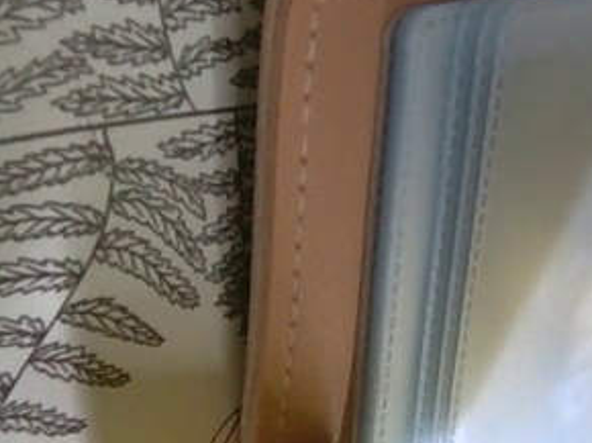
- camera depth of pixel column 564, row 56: 9cm
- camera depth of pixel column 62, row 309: 7cm
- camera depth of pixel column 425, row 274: 9cm
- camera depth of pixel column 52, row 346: 7cm
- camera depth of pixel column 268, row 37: 7cm
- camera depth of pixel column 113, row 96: 7cm
